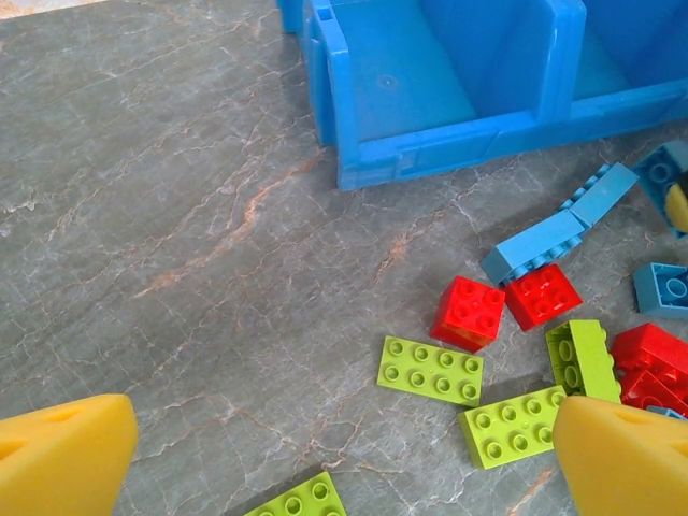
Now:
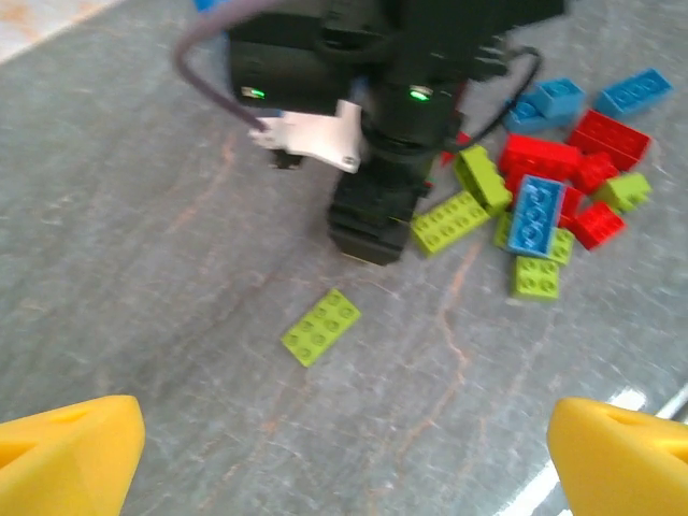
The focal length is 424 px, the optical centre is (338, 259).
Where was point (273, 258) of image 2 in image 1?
[258, 386]
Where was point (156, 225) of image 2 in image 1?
[124, 280]
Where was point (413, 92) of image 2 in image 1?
moved
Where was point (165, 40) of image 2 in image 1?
[231, 45]
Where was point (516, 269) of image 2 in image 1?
out of view
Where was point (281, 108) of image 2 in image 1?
moved
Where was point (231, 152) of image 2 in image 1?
[257, 211]
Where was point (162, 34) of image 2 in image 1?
[230, 36]
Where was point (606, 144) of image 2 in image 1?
out of view
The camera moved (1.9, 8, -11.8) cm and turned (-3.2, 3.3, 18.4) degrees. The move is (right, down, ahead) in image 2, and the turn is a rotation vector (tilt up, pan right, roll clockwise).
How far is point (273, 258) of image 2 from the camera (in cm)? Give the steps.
In image 1: (258, 386)
Lens distortion: small
Without the rotation = (258, 386) rotated by (3.2, -3.3, -18.4) degrees = (275, 384)
Parallax in y = 384 − 258 = 126 px
Pixels from centre = 384 − 259 = 125 px
Depth = (focal length × move down − pixels from centre × move ahead) / parallax = (424 × 8 − 125 × (-11.8)) / 126 = (3392 − (-1475)) / 126 = 4867 / 126 = 38.6 cm
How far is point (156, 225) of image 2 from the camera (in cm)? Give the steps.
In image 1: (124, 280)
Lens distortion: small
Without the rotation = (124, 280) rotated by (3.2, -3.3, -18.4) degrees = (109, 329)
Parallax in y = 329 − 225 = 104 px
Pixels from centre = 329 − 259 = 70 px
Depth = (focal length × move down − pixels from centre × move ahead) / parallax = (424 × 8 − 70 × (-11.8)) / 104 = (3392 − (-826)) / 104 = 4218 / 104 = 40.6 cm
